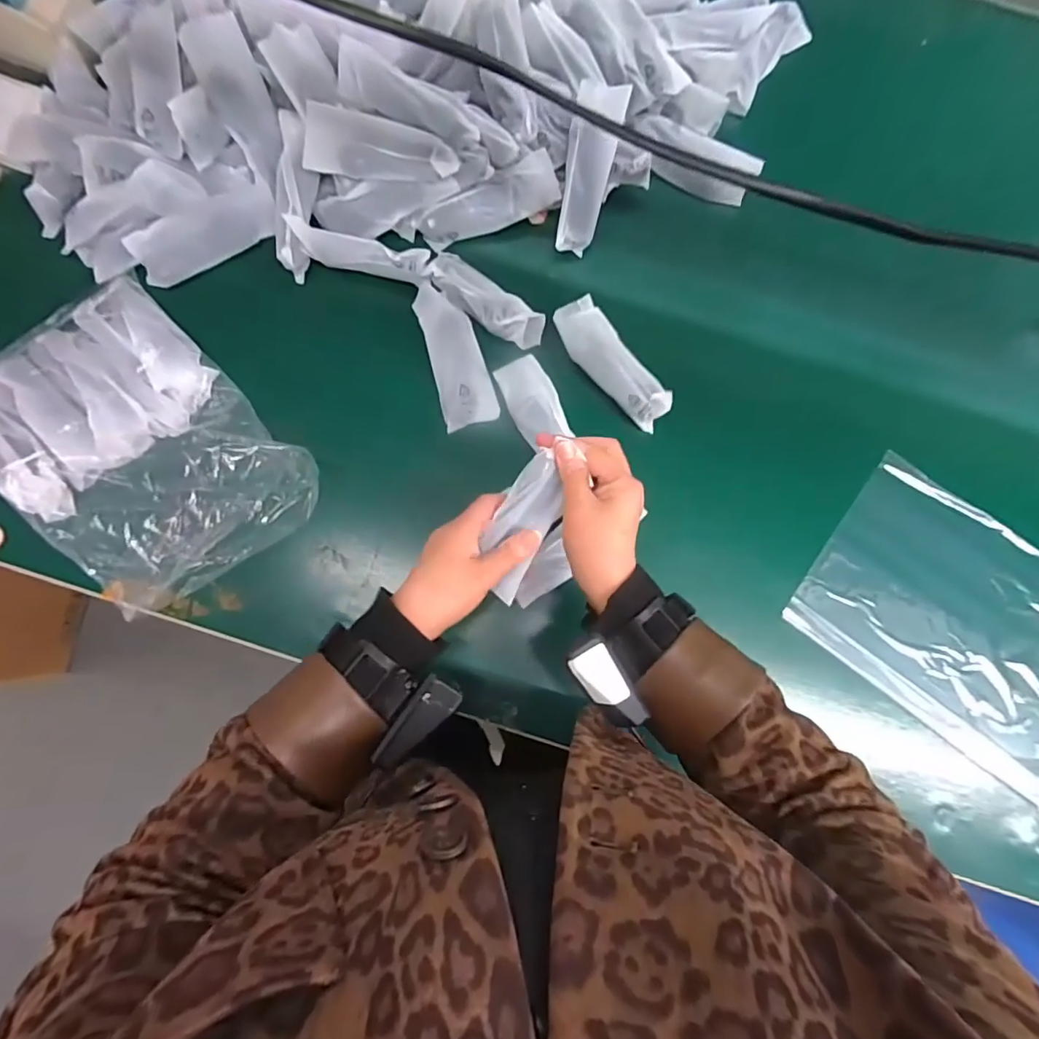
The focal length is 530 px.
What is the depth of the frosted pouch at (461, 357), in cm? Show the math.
Edges: (428, 282), (470, 425)
Actual span ~ 15.5 cm
Span in pixels = sqrt((470 - 428)**2 + (425 - 282)**2) = 149 px
Distance = focal length * actual span / span in pixels = 530 * 15.5 / 149 = 55.1 cm
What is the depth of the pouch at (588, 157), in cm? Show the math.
Edges: (607, 84), (564, 251)
Actual span ~ 18.0 cm
Span in pixels = sqrt((607 - 564)**2 + (251 - 84)**2) = 172 px
Distance = focal length * actual span / span in pixels = 530 * 18.0 / 172 = 55.5 cm
